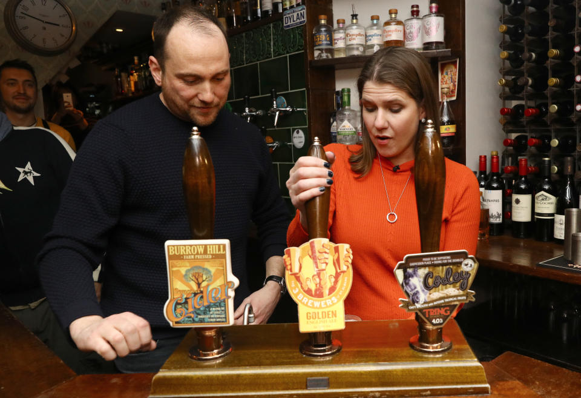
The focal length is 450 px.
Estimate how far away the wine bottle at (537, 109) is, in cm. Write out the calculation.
Edge pixels: (524, 111), (548, 109)
True size ≈ 12.7 cm
Apparent size = √((548 - 524)² + (111 - 109)²) = 24 px
Depth = focal length × true size / apparent size = 450 × 12.7 / 24 = 238.1 cm
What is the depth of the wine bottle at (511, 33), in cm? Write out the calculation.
Edge pixels: (499, 31), (524, 31)
True size ≈ 13.5 cm
Apparent size = 524 - 499 = 25 px
Depth = focal length × true size / apparent size = 450 × 13.5 / 25 = 243.0 cm
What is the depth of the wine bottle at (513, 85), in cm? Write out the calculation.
Edge pixels: (499, 85), (525, 85)
True size ≈ 13.8 cm
Apparent size = 525 - 499 = 26 px
Depth = focal length × true size / apparent size = 450 × 13.8 / 26 = 238.8 cm
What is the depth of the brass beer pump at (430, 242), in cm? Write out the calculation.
Edge pixels: (426, 121), (433, 352)
True size ≈ 35.1 cm
Apparent size = √((433 - 426)² + (352 - 121)²) = 231 px
Depth = focal length × true size / apparent size = 450 × 35.1 / 231 = 68.4 cm
